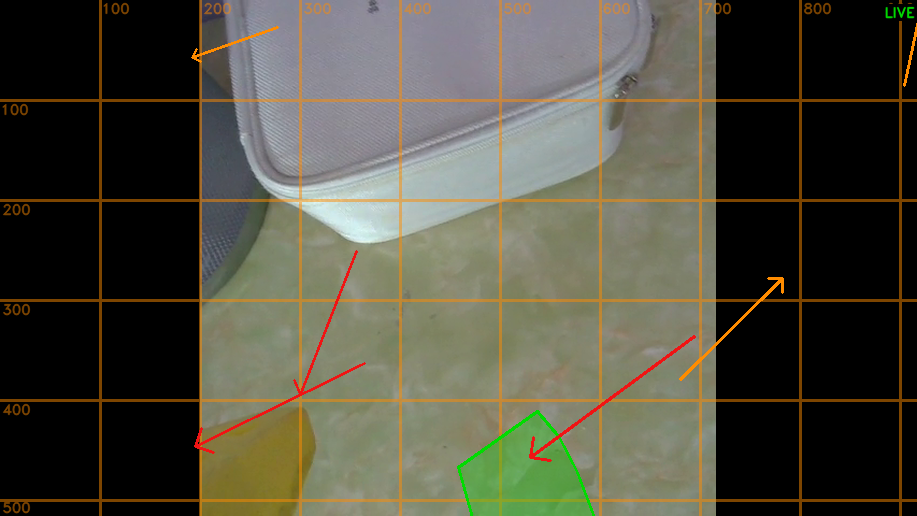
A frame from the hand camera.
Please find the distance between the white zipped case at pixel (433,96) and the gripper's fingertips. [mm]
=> 174 millimeters
